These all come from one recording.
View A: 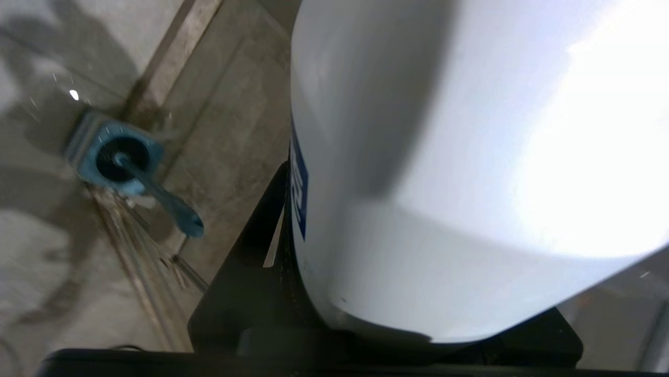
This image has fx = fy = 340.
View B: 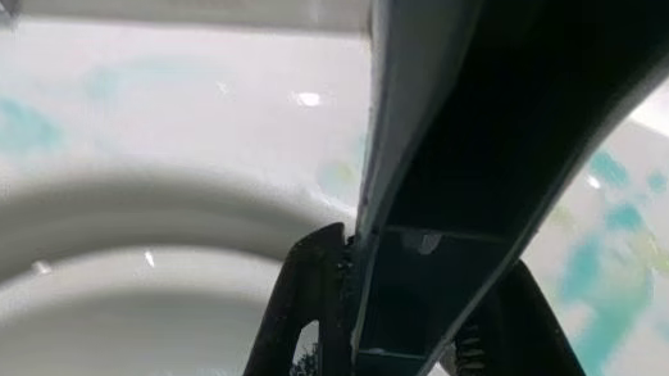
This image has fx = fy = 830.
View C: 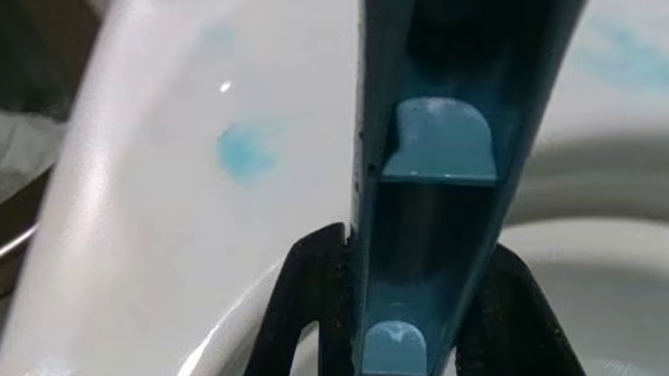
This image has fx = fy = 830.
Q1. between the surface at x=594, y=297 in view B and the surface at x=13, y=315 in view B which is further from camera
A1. The surface at x=13, y=315 in view B

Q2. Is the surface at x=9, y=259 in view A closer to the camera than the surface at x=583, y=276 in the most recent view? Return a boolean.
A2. False

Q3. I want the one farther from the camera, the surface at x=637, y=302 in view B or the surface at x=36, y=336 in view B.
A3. The surface at x=36, y=336 in view B

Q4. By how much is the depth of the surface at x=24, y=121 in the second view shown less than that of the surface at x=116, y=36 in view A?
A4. 371 mm

